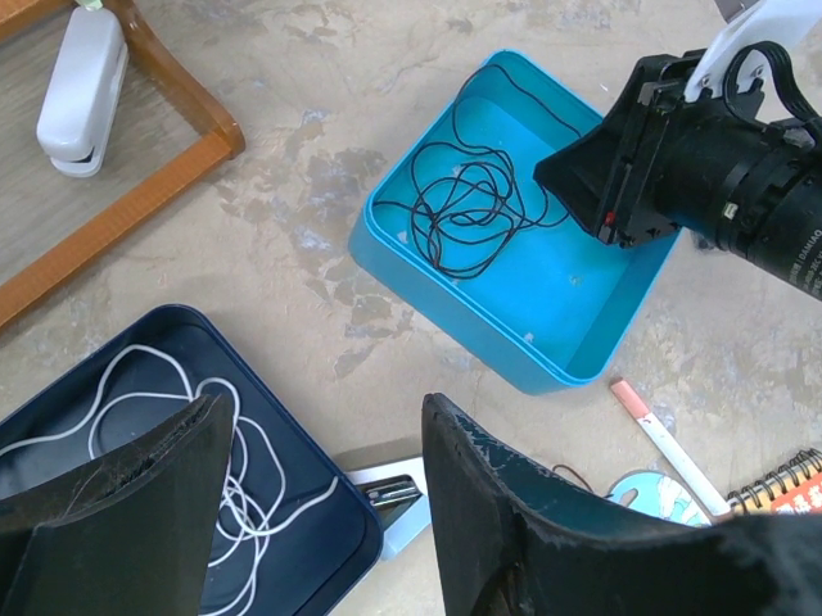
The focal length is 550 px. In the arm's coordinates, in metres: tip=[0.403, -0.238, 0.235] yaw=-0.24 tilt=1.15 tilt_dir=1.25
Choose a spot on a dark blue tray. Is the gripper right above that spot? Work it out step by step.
Dark blue tray: at (320, 555)
Where the gripper would land: (281, 454)
Gap right in the picture ≈ 0.026 m
Gap up in the picture ≈ -0.059 m
Picture right, in the arm's axes = (cos(yaw), sin(yaw)) = (cos(-0.24), sin(-0.24)) = (0.971, -0.238)
Picture up, in the arm's axes = (-sin(yaw), cos(yaw)) = (0.238, 0.971)
Move = gap right * picture right + gap up * picture up = 0.026 * (0.971, -0.238) + (-0.059) * (0.238, 0.971) = (0.011, -0.063) m
Goal = tip + move = (0.403, -0.238) + (0.011, -0.063) = (0.414, -0.301) m
Length of the move = sqrt(0.011^2 + (-0.063)^2) = 0.064 m
Lined up (within 0.02 m)? 0.064 >= 0.02, so no
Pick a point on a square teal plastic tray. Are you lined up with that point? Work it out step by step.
Square teal plastic tray: at (540, 315)
Where the gripper would land: (281, 454)
Gap right in the picture ≈ 0.185 m
Gap up in the picture ≈ 0.103 m
Picture right, in the arm's axes = (cos(yaw), sin(yaw)) = (cos(-0.24), sin(-0.24)) = (0.971, -0.238)
Picture up, in the arm's axes = (-sin(yaw), cos(yaw)) = (0.238, 0.971)
Move = gap right * picture right + gap up * picture up = 0.185 * (0.971, -0.238) + 0.103 * (0.238, 0.971) = (0.204, 0.056) m
Goal = tip + move = (0.403, -0.238) + (0.204, 0.056) = (0.607, -0.182) m
Length of the move = sqrt(0.204^2 + 0.056^2) = 0.212 m
Lined up (within 0.02 m)? 0.212 >= 0.02, so no
